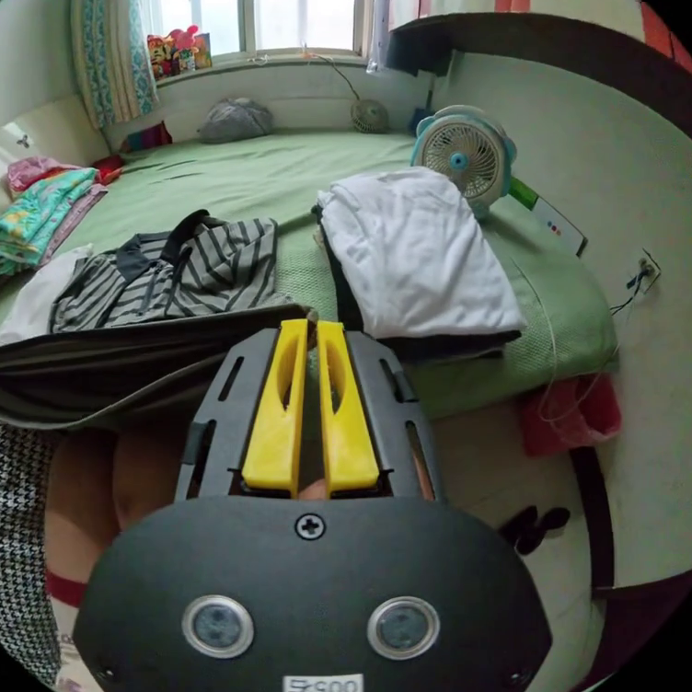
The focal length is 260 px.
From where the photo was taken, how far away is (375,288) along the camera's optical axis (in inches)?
10.16

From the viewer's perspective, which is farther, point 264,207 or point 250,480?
point 264,207

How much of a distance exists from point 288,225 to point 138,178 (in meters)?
0.940

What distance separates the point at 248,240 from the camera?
17.62 inches

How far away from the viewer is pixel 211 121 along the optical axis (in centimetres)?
91.1

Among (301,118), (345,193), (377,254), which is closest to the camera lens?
(377,254)

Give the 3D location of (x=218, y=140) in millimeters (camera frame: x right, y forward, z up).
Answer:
(-653, 980, 1088)

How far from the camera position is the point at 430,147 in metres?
0.548

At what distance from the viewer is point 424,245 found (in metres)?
0.332

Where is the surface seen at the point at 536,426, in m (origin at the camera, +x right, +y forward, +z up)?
(0.656, 0.725, -0.278)

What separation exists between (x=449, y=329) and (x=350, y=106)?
1.546 metres

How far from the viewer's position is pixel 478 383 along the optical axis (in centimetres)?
40.2

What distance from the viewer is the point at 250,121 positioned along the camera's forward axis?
3.170 ft

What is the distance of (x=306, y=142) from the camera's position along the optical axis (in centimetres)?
97.7

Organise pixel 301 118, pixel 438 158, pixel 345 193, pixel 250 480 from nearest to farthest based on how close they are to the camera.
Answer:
pixel 250 480, pixel 345 193, pixel 438 158, pixel 301 118

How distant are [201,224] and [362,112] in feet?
4.160

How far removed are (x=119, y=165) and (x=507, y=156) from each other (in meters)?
1.728

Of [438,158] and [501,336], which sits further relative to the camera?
[438,158]

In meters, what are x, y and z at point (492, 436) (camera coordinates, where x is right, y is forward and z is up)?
(0.512, 0.789, -0.315)

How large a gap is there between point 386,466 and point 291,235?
0.527 metres

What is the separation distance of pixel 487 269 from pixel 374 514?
0.411 meters

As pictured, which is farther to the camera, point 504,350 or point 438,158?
point 438,158

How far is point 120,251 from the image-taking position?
0.426 meters
